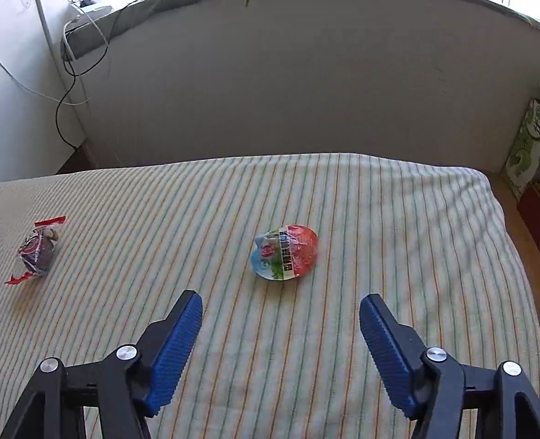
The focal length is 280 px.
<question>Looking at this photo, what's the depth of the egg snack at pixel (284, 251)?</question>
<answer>0.178 metres</answer>
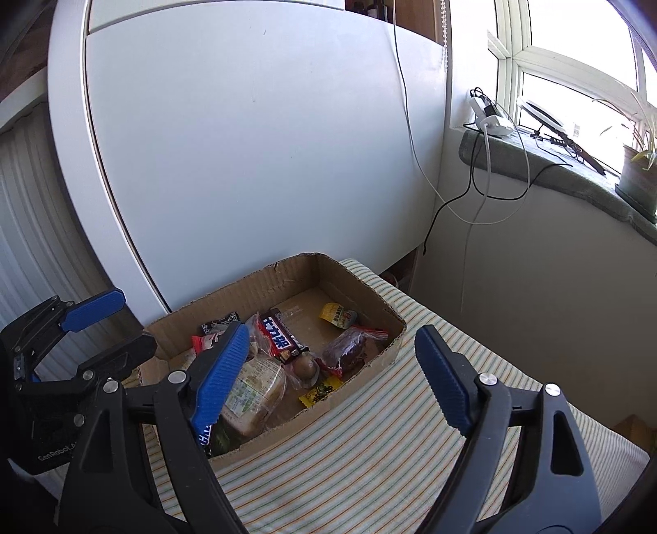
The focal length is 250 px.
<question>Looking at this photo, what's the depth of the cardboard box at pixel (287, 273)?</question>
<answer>0.328 metres</answer>
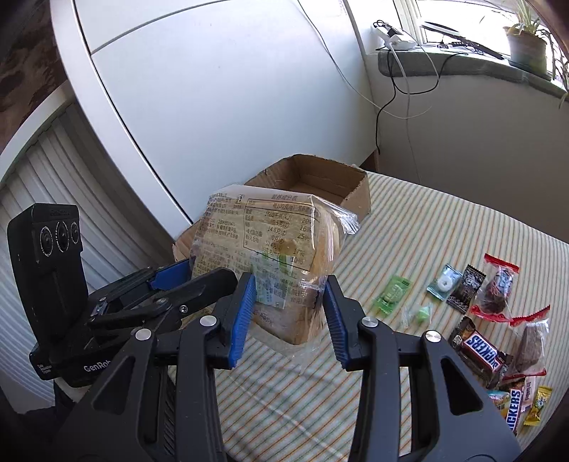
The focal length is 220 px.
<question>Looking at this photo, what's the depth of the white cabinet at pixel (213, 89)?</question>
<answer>0.281 metres</answer>
